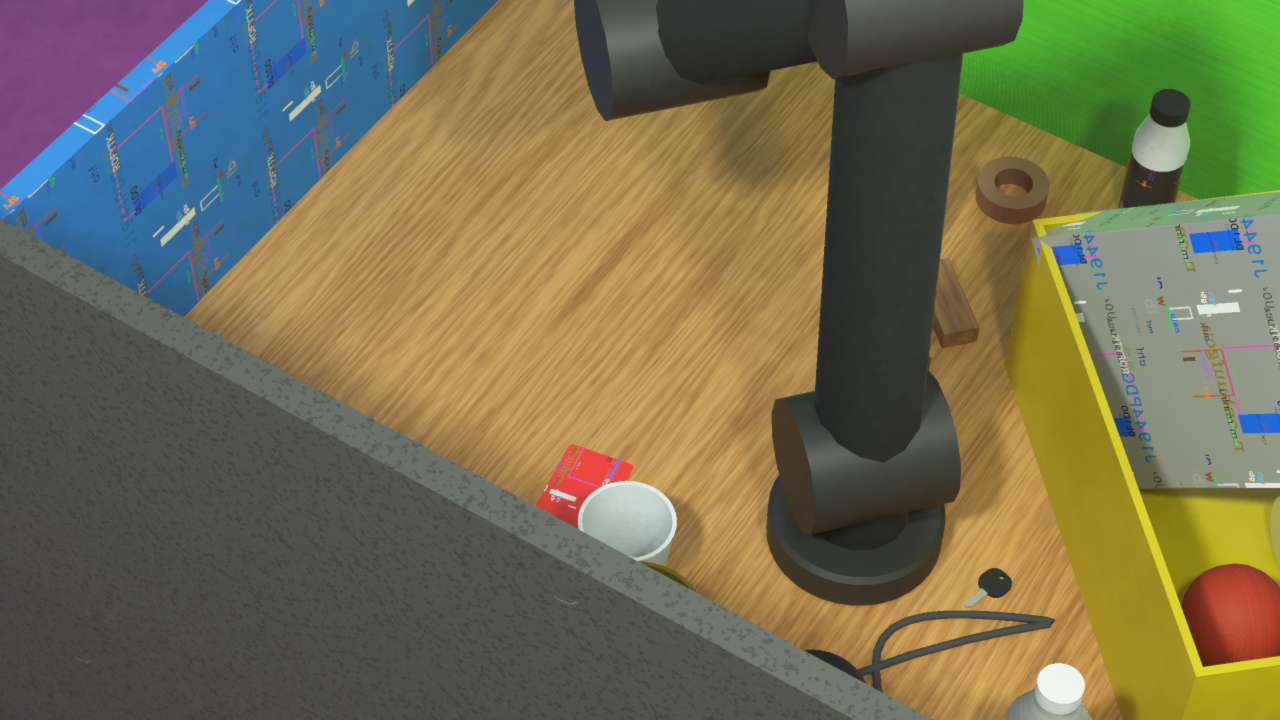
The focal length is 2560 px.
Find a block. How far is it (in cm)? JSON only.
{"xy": [952, 310], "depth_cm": 203.5}
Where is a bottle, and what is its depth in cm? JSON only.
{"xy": [1158, 153], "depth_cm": 203.2}
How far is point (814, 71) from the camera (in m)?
2.228
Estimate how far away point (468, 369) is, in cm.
201.4
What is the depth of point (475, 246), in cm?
209.6
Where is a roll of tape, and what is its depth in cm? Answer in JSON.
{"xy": [1007, 204], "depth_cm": 210.6}
